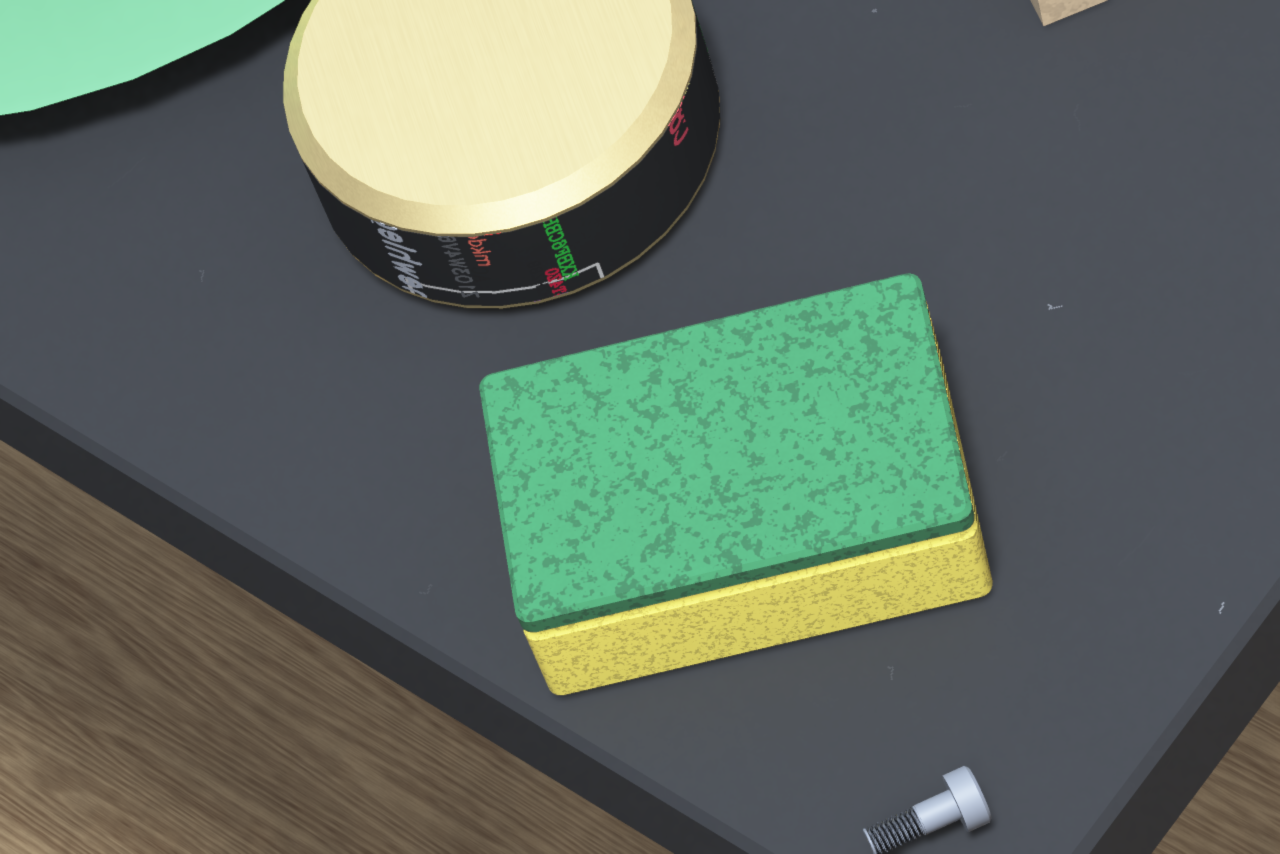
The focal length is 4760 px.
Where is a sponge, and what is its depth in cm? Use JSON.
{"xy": [732, 485], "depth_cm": 88.9}
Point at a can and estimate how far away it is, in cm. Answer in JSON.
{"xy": [501, 137], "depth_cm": 93.9}
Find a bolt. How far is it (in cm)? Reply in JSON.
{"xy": [935, 813], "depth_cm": 87.1}
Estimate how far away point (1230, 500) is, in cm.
90.3
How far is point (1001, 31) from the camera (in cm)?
97.2
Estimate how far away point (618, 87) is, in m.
0.939
